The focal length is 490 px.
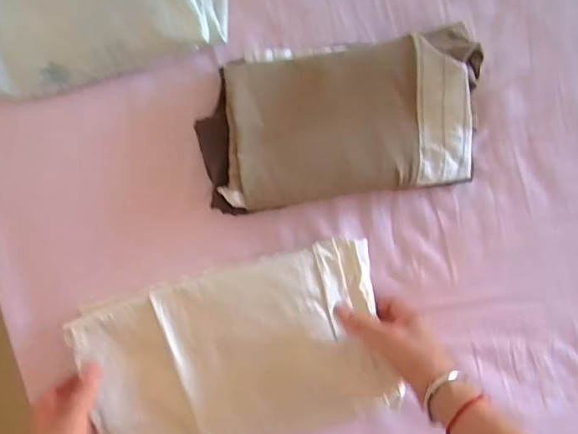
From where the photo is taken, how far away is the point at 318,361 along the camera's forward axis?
497 mm

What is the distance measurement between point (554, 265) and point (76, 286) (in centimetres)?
50.9

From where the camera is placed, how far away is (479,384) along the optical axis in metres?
0.520

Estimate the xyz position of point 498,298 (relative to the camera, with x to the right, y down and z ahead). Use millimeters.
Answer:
(225, 87, 522)

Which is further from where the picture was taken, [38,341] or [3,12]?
[38,341]

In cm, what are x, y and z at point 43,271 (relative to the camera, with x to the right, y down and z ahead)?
(-26.0, 5.7, 51.8)

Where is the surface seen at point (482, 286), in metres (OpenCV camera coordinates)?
(0.206, 0.074, 0.520)

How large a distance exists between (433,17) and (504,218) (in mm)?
223

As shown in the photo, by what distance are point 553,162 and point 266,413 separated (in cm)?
39.9

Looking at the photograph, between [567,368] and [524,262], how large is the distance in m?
0.126

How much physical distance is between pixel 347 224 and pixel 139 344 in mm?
247

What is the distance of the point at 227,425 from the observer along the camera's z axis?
50.6 centimetres

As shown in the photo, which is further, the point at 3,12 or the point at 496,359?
the point at 496,359

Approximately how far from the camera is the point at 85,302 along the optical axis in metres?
0.521

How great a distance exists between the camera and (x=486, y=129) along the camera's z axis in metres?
0.516

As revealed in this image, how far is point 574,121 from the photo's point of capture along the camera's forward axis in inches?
20.10

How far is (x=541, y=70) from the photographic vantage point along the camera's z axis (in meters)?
0.511

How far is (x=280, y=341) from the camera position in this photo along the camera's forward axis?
0.491 metres

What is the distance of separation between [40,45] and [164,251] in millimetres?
235

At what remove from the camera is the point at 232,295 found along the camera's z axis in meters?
0.486
